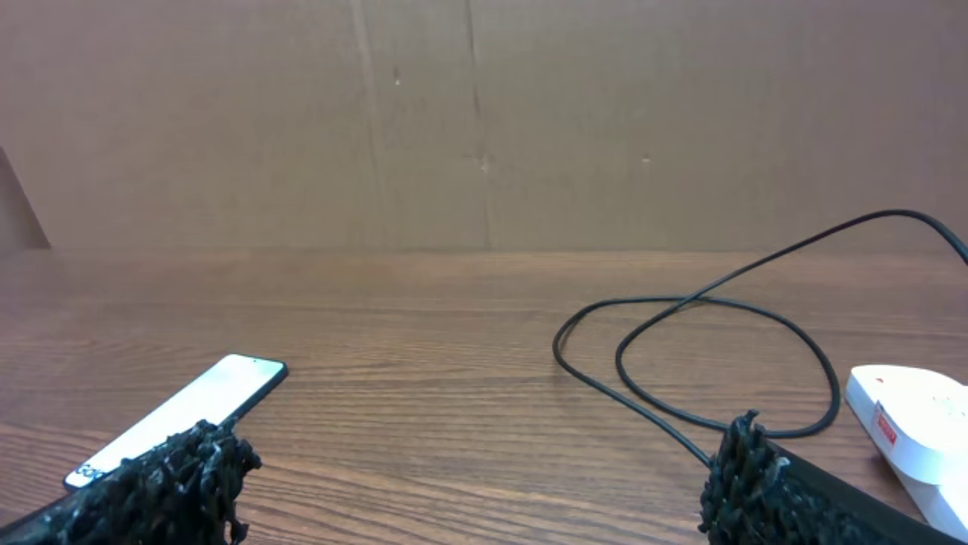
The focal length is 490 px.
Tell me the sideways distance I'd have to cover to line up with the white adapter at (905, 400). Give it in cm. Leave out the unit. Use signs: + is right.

+25.3

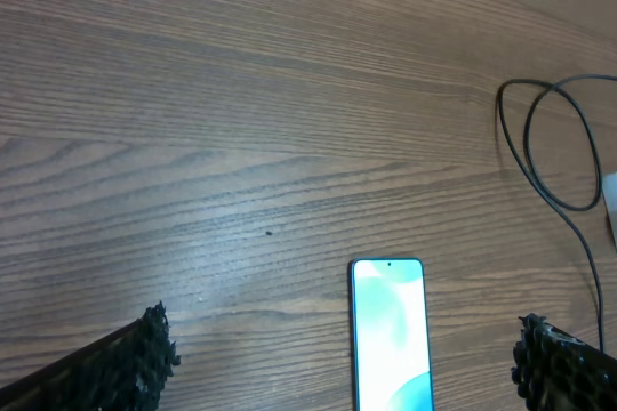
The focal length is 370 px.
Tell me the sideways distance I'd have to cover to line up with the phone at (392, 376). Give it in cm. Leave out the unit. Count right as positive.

+3.7

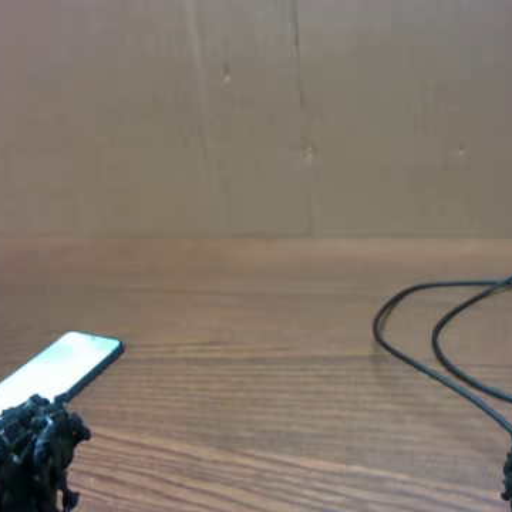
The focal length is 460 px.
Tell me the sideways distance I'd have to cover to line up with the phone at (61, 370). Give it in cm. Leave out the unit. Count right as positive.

-21.4

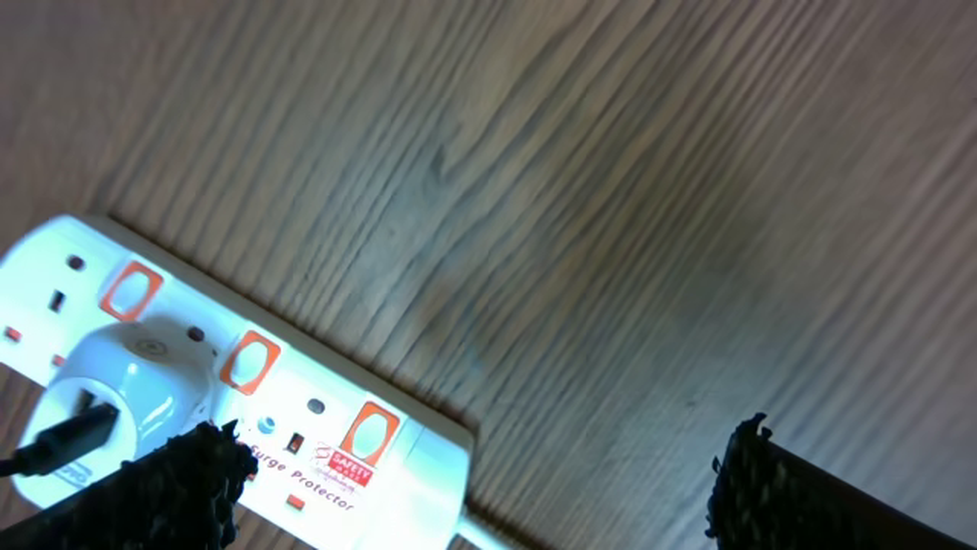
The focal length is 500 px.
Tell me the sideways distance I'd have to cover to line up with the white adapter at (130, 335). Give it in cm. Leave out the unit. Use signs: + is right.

-12.2

